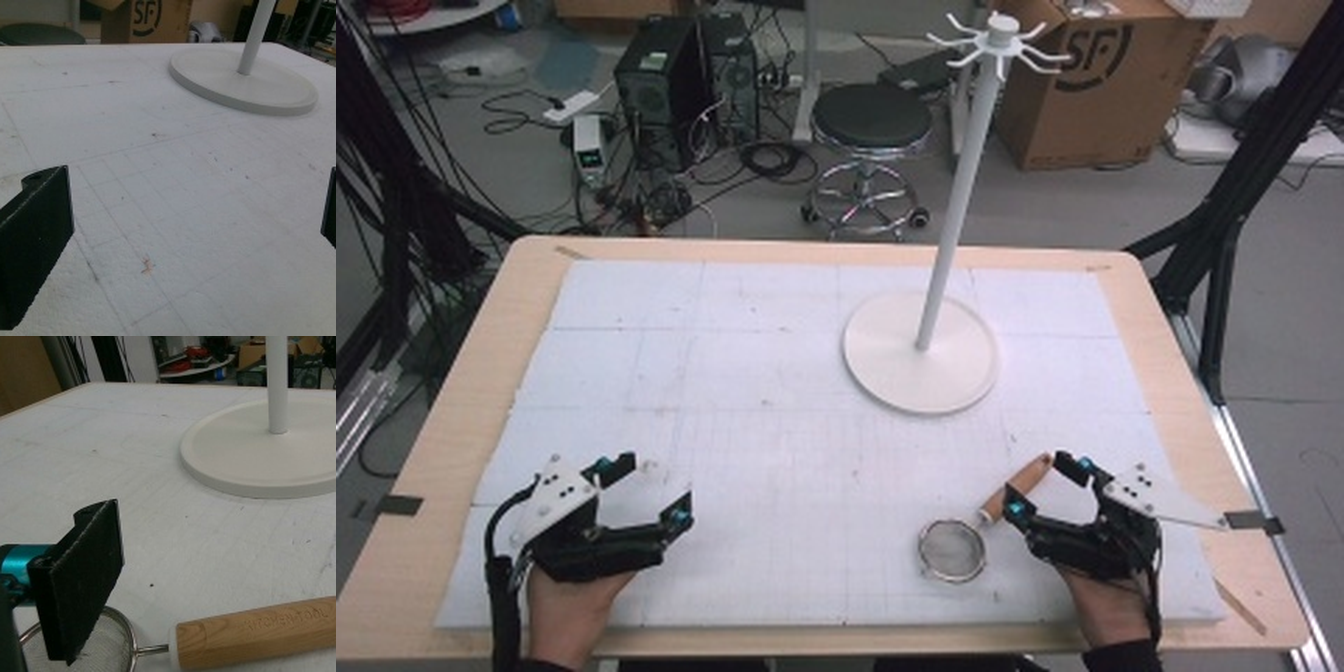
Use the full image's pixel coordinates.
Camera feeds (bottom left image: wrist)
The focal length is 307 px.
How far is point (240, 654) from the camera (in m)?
0.137
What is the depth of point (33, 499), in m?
0.303
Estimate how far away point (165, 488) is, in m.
0.282
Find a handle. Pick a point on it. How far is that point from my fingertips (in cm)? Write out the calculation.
Where the fingertips would meet: at (230, 522), depth: about 11.2 cm
Handle: at (281, 627), depth: about 13.9 cm
Ahead = object depth - fingertip depth = 13.9 - 11.2 = 2.7 cm
Right of the fingertips: about 2.6 cm
Down from the fingertips: about 5.0 cm
Straight-line distance = sqrt(ahead^2 + right^2 + down^2) = sqrt(2.7^2 + 2.6^2 + 5.0^2) = 6.2 cm
